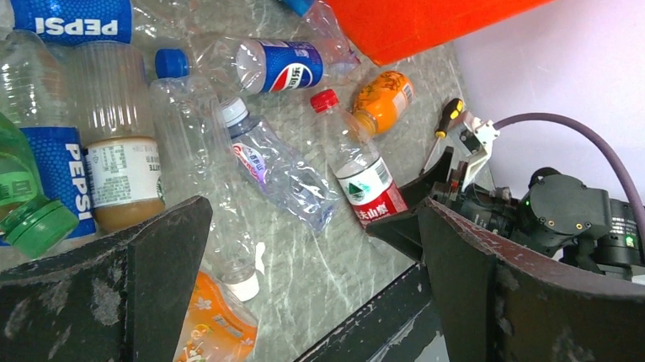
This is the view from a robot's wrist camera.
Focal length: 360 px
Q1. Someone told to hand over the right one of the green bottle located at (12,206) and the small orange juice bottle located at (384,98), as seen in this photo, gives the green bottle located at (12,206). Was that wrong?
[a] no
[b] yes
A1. [b]

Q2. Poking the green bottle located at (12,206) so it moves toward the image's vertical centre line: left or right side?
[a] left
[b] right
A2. [a]

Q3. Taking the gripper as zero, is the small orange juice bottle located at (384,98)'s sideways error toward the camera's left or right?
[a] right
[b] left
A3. [a]

